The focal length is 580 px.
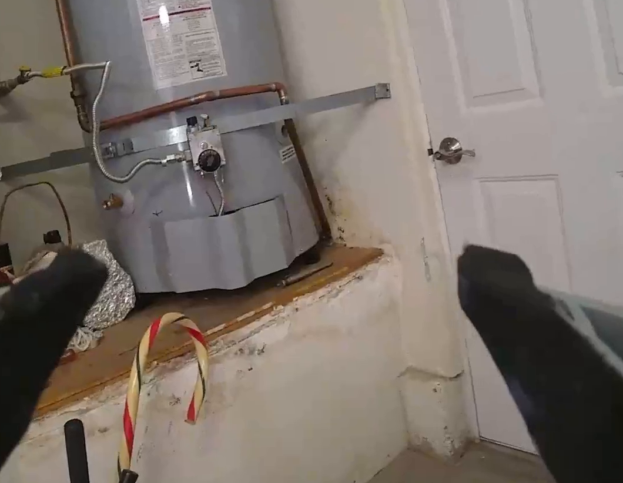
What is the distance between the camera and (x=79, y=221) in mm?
1620

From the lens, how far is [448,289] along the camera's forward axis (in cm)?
162.9

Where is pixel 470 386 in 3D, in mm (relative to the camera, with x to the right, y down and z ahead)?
(452, 418, 1685)

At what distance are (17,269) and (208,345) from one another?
61.7 cm

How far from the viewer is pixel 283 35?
5.710ft

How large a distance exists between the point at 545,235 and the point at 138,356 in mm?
954

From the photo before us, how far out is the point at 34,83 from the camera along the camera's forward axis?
165.4 cm

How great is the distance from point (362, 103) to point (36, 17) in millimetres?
1056

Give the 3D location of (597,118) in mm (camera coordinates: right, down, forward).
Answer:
(621, -248, 1197)

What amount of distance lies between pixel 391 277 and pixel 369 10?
75.8cm

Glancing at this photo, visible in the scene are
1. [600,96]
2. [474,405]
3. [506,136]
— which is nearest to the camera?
[600,96]

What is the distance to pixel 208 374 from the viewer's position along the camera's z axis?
47.23 inches

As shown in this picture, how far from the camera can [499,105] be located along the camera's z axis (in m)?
1.353

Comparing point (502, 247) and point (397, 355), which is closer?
point (502, 247)

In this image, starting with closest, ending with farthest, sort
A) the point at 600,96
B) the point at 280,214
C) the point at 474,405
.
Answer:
the point at 600,96, the point at 280,214, the point at 474,405

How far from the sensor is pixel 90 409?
3.529ft

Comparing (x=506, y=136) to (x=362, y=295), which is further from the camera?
(x=362, y=295)

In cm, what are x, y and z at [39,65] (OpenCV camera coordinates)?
(-83.3, -51.7, 162.8)

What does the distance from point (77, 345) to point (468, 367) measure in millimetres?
1042

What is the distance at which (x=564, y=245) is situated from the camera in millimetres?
1349

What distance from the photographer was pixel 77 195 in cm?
162.3

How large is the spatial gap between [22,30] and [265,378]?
1248mm

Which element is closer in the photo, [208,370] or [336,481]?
[208,370]
